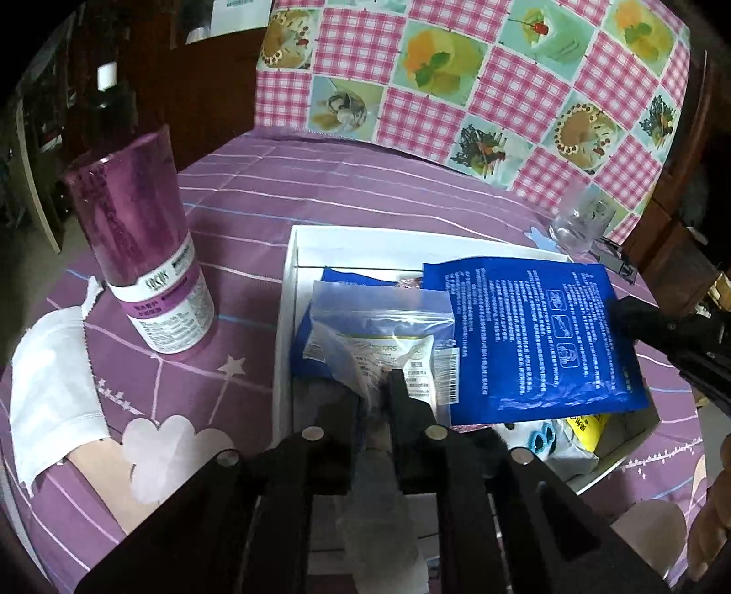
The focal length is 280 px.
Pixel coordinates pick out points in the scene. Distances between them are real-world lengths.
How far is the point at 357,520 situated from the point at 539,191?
1.719 ft

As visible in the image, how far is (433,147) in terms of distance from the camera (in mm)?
399

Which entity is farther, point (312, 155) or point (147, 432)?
point (312, 155)

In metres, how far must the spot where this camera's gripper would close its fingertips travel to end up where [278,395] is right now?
0.045

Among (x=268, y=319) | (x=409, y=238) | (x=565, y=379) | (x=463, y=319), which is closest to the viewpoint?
(x=565, y=379)

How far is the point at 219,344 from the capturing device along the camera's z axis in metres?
0.159

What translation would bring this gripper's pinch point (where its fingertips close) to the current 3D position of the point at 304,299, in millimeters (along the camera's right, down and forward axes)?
(-47, -39, 59)

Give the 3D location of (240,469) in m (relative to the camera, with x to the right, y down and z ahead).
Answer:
(-0.035, 0.044, 0.059)

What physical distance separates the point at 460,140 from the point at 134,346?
0.484 m

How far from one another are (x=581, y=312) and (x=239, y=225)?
0.281m

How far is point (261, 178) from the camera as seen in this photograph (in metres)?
0.310

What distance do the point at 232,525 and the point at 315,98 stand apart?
0.508 m

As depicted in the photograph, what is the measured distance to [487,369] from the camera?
11.5 centimetres

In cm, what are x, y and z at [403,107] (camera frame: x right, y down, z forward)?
(4.8, -30.8, 35.2)

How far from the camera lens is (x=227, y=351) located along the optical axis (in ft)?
0.513

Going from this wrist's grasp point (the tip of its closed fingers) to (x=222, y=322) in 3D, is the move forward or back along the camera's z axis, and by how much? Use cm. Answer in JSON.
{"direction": "forward", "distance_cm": 3.9}

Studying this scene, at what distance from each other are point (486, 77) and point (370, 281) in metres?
0.351

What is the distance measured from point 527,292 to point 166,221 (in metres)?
0.184

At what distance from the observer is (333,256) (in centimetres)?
20.6

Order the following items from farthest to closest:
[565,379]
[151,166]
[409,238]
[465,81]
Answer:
[465,81] → [409,238] → [565,379] → [151,166]

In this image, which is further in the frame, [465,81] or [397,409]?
[465,81]

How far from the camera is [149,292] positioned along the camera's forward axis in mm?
102

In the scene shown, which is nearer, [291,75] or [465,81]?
[465,81]

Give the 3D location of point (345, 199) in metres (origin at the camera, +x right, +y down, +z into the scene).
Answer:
(-0.030, -0.120, 0.299)

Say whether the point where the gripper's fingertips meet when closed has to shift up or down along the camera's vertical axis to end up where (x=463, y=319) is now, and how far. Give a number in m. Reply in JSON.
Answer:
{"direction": "up", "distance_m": 0.028}

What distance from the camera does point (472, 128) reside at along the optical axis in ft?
1.144

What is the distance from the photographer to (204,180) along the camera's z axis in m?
0.298
